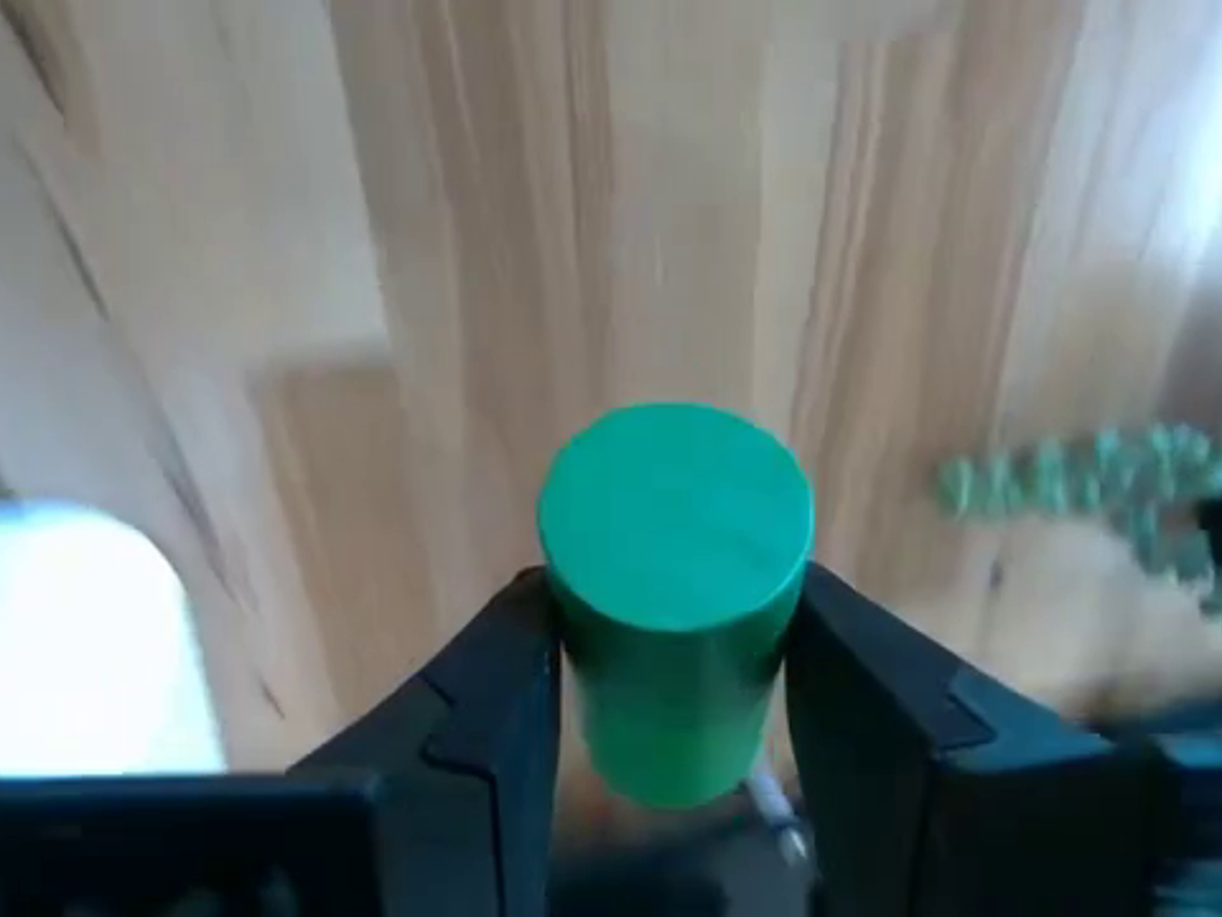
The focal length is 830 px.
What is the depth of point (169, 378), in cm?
18.0
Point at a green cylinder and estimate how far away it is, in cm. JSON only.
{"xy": [675, 508], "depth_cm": 8.7}
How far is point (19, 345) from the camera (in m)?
0.169
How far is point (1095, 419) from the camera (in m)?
0.253
